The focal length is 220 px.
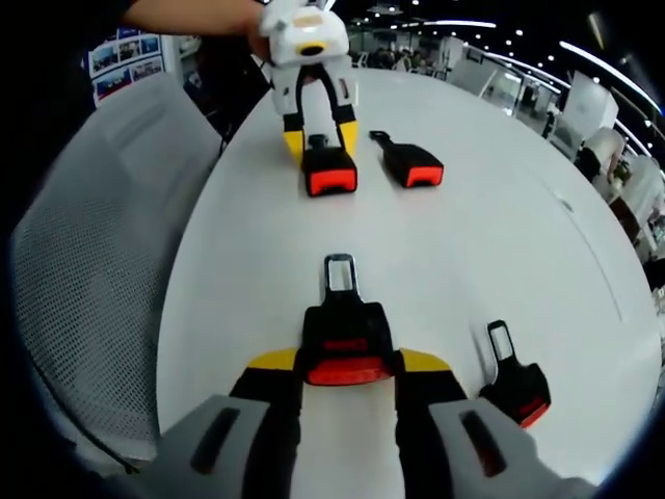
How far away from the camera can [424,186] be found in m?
0.23

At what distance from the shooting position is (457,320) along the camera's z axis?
5.46 inches

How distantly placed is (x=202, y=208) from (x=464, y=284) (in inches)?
10.76

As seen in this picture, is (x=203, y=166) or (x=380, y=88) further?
(x=380, y=88)

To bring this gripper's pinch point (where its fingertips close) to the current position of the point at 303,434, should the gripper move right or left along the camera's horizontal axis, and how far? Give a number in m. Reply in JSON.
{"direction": "left", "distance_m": 0.025}

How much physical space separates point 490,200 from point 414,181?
0.11 metres

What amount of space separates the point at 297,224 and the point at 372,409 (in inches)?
6.21

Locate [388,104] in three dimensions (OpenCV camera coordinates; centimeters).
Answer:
(12.1, -37.6, 45.0)

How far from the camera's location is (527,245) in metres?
0.18

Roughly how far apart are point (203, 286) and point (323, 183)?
142 millimetres

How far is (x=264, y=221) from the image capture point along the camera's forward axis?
194 mm

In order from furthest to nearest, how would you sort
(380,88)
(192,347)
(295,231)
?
1. (380,88)
2. (295,231)
3. (192,347)

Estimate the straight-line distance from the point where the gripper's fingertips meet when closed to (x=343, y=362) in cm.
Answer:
2.8

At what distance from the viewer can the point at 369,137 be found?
30.6 cm

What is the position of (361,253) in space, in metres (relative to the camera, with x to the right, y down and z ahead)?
(0.017, -0.001, 0.174)

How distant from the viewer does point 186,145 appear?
0.23 metres

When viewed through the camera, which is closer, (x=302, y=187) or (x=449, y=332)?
(x=449, y=332)

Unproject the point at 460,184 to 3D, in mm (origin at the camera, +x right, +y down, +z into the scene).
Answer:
(154, -89, 240)

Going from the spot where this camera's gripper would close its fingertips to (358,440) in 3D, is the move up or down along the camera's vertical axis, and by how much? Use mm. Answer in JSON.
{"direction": "down", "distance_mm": 46}

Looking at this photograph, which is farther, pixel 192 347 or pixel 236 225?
pixel 236 225

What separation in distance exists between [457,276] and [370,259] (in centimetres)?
7.4

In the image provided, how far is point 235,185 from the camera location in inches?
9.15

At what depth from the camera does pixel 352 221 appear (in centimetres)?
19.4

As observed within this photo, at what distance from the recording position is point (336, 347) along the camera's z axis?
0.10m

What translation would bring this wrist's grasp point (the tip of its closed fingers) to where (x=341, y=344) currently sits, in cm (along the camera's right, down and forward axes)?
(-0.3, -1.6, -2.0)

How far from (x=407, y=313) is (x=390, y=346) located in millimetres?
41

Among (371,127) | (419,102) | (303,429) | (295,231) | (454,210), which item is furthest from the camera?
(419,102)
